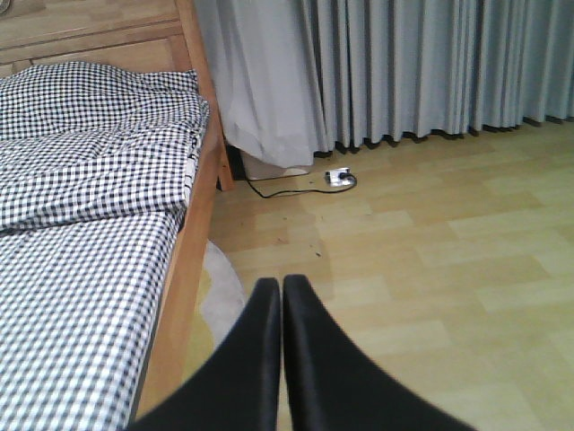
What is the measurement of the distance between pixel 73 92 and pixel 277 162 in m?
0.903

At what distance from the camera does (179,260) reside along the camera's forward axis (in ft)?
3.510

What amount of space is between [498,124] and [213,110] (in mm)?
1428

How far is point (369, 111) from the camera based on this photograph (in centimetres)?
223.7

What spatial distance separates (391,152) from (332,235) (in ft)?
2.513

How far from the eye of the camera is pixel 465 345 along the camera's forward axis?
1213 mm

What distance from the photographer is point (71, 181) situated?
111.2 cm

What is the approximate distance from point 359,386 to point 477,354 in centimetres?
128.2

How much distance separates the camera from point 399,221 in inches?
68.80

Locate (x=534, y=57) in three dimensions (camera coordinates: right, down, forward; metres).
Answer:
(1.220, -0.663, 2.138)

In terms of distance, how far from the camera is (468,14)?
2019 millimetres

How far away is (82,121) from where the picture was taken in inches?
64.29

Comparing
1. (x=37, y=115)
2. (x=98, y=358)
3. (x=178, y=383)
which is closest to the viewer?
(x=98, y=358)

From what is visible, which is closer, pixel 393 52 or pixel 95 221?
pixel 95 221

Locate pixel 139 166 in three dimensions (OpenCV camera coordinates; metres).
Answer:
(-0.353, -0.080, 1.152)

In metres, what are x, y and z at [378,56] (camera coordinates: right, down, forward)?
(0.478, -0.663, 2.100)

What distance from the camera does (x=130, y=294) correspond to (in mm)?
840

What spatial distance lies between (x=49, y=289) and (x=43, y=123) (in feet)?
3.051

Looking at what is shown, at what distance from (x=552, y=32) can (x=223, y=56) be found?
150.2 centimetres

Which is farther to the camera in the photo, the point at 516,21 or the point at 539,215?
the point at 516,21

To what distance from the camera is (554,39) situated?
2.086m

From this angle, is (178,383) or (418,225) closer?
(178,383)

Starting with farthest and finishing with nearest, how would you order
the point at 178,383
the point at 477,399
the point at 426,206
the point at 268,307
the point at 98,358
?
the point at 426,206, the point at 477,399, the point at 178,383, the point at 98,358, the point at 268,307
